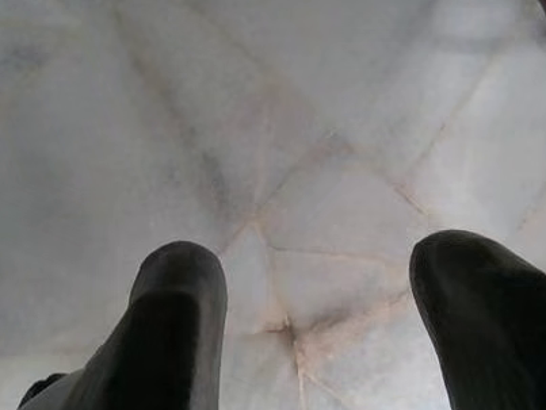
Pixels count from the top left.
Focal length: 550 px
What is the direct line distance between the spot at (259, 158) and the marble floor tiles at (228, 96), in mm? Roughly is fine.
82 mm

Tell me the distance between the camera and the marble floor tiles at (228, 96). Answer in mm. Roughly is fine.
652 mm

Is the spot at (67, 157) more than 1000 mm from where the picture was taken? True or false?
false

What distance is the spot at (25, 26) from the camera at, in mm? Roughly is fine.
639 mm

